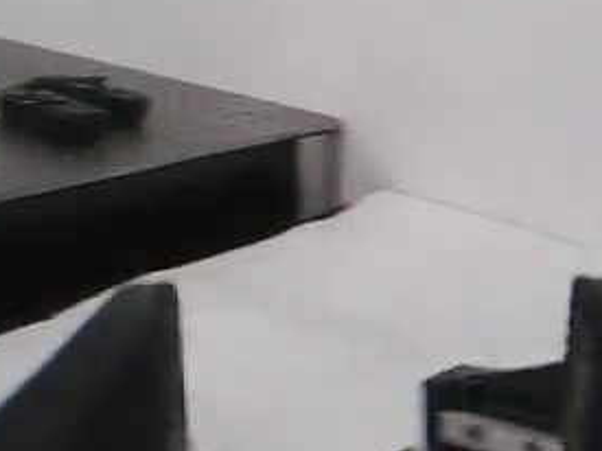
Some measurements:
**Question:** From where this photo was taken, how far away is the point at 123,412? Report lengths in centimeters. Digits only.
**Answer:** 9.9

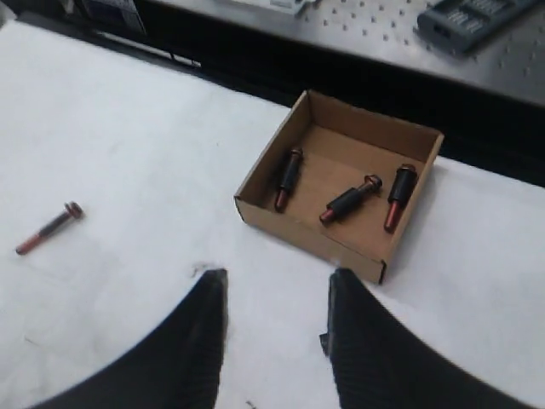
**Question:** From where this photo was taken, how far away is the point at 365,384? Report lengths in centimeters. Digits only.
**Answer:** 8.5

